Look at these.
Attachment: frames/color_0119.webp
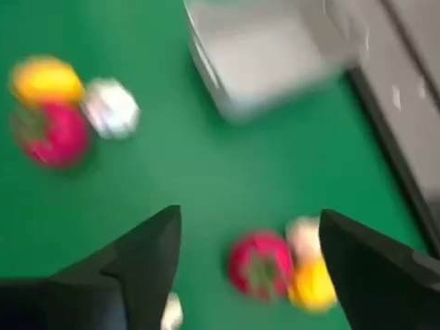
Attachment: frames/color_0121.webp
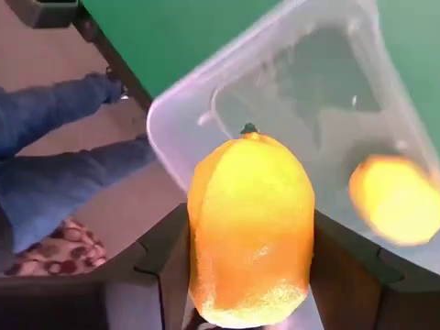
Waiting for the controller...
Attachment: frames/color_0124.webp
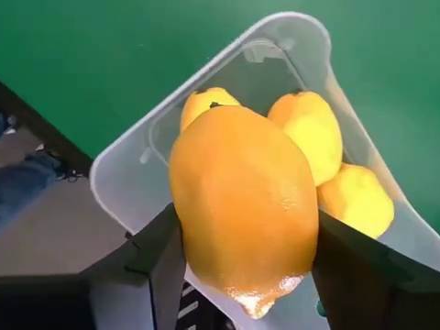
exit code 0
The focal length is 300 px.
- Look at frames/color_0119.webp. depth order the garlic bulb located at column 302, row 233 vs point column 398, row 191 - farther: point column 398, row 191
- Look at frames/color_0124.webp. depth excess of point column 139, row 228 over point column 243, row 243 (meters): 0.10
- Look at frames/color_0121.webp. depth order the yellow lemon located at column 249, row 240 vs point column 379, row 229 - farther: point column 379, row 229
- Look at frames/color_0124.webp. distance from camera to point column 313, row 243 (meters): 0.09
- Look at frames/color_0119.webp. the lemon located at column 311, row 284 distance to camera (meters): 0.32
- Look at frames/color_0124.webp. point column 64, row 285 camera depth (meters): 0.04
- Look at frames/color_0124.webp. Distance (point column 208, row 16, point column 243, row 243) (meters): 0.17
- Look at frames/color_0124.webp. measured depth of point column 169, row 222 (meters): 0.09
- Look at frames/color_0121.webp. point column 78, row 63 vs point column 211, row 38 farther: point column 78, row 63
